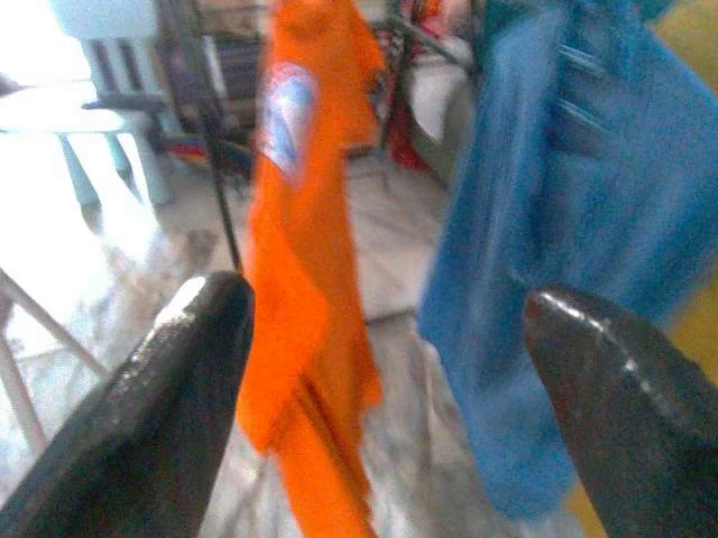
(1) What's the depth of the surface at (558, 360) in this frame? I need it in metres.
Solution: around 0.087 meters
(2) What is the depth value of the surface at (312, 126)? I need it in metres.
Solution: around 0.350 meters
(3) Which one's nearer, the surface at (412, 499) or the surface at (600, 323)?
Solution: the surface at (600, 323)
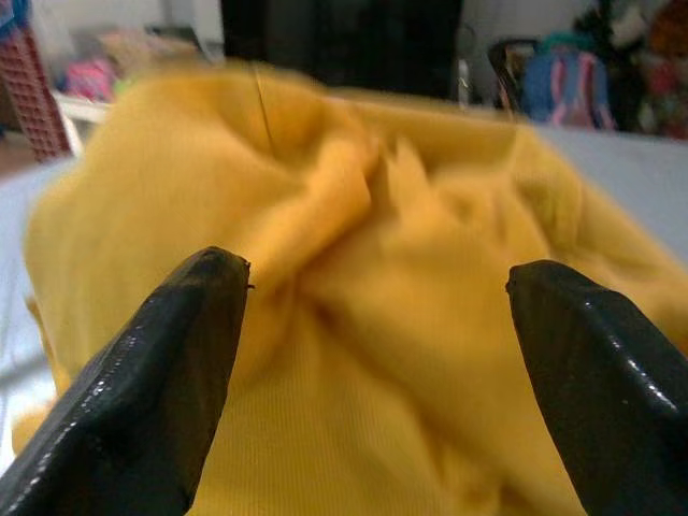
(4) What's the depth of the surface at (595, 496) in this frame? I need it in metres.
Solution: around 0.071 meters
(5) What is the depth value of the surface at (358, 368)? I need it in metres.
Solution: around 0.119 meters
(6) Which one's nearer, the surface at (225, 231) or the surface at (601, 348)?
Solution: the surface at (601, 348)
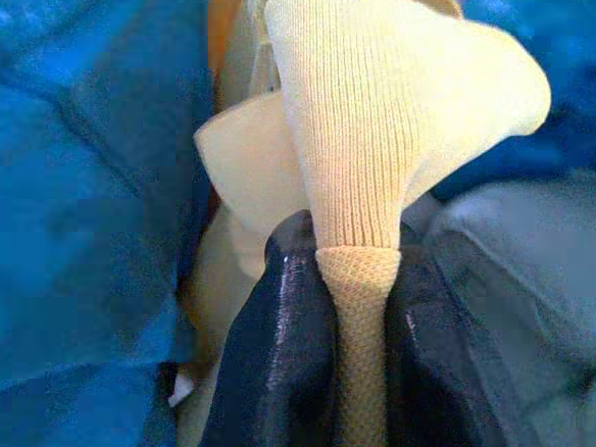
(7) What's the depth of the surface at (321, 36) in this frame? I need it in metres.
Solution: around 0.090 meters
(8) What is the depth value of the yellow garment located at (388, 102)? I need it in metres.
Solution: around 0.081 meters
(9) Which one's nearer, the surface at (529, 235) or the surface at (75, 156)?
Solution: the surface at (75, 156)
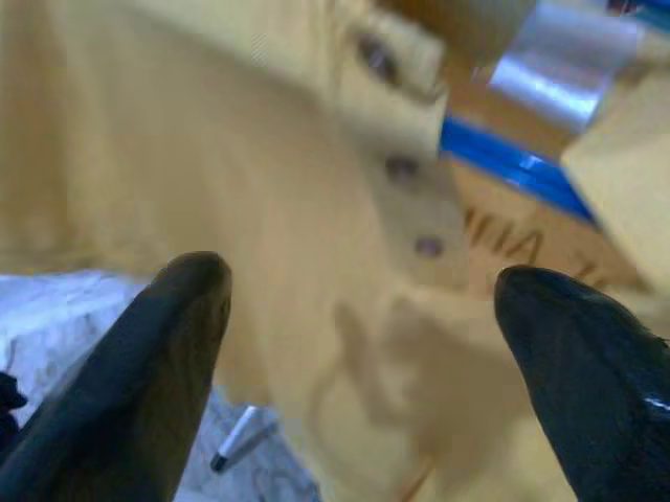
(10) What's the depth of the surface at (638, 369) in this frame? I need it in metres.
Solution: around 0.061 meters
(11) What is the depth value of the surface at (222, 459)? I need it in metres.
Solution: around 0.876 meters
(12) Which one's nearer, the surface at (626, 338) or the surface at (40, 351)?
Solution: the surface at (626, 338)
